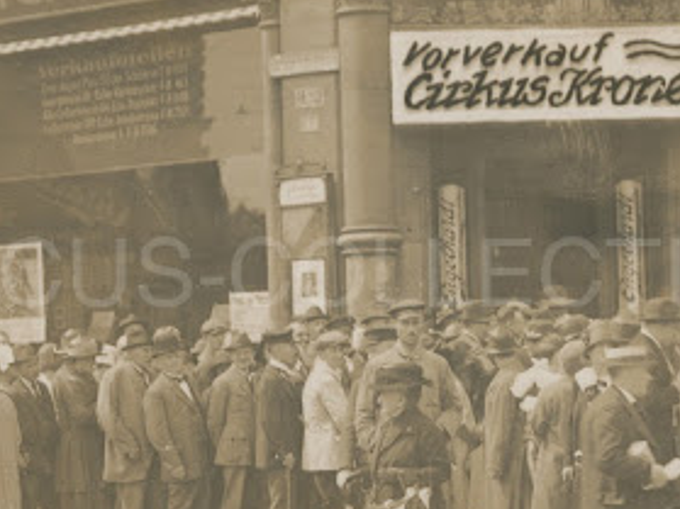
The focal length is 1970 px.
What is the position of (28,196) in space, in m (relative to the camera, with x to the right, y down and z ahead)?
(-2.99, -0.56, 18.87)

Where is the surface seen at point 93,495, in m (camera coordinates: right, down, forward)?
(-2.02, 1.98, 16.12)

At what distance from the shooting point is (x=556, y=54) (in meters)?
15.4

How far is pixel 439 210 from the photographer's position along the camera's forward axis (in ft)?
54.8

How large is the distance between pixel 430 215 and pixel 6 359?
446 centimetres

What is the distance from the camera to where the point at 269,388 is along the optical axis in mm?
15116

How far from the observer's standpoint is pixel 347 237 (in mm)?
16395

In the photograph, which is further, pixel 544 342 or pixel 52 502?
pixel 52 502

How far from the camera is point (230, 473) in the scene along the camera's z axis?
50.8 ft

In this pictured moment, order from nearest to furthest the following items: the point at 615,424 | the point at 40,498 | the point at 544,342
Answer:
the point at 615,424 < the point at 544,342 < the point at 40,498

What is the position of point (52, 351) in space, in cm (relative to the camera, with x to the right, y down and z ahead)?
(-242, 82, 1659)

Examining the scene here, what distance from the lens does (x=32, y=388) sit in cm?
1603

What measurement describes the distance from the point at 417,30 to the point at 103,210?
396 cm

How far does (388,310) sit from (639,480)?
4.46 metres

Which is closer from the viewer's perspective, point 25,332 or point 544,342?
point 544,342

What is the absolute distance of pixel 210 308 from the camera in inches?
704

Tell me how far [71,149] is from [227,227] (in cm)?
193

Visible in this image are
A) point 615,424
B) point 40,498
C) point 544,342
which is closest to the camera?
point 615,424

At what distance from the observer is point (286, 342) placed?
50.5ft

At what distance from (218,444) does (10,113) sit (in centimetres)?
503

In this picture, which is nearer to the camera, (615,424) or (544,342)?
(615,424)

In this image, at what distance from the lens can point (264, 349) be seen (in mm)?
15675

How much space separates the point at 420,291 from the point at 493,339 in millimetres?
1947
